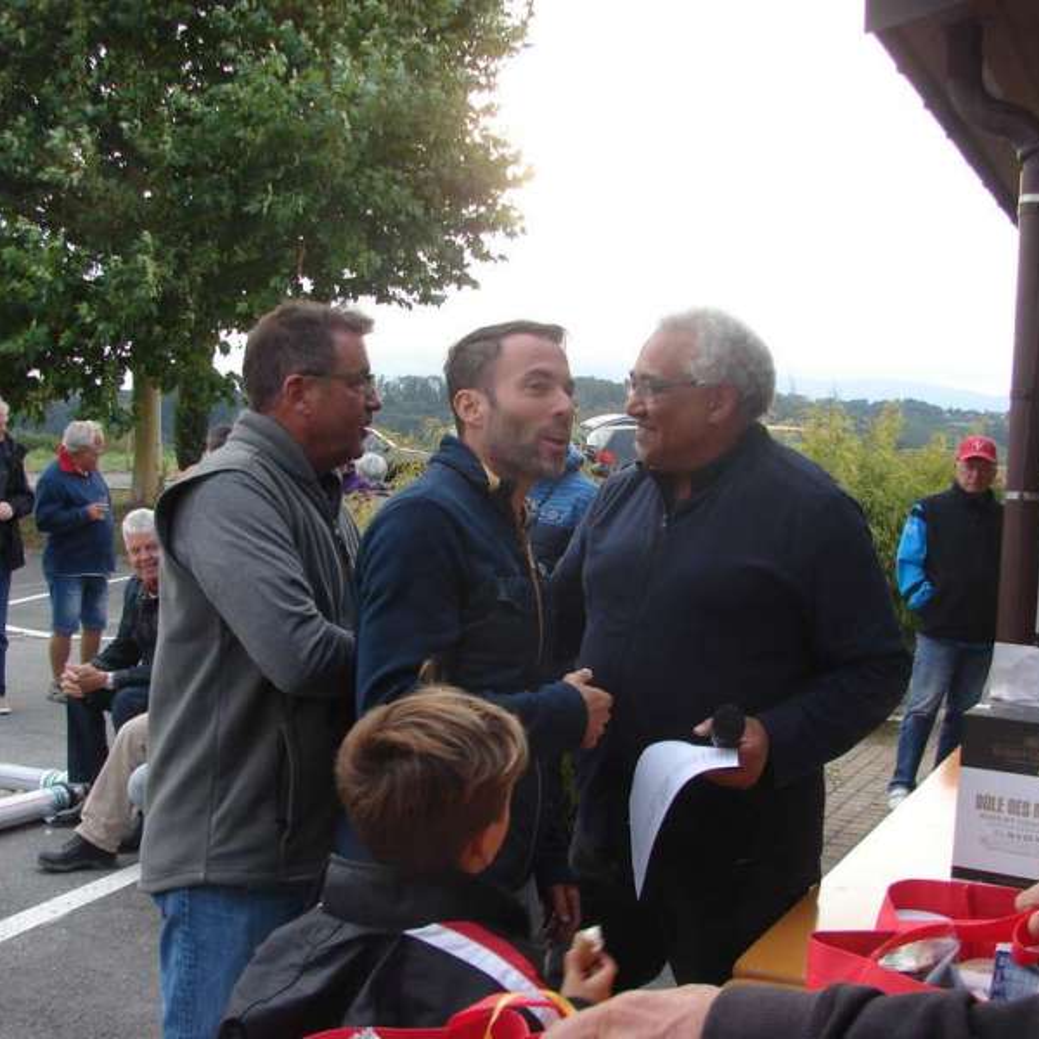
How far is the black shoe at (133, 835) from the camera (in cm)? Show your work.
Edges: (141, 811), (119, 853)
True span across the line of sight ≈ 19.6 cm
Span in the image = √((141 - 119)² + (853 - 811)²) = 47 px
Focal length ≈ 1270 px
Depth = focal length · true span / span in the image = 1270 · 19.6 / 47 = 529.6 cm
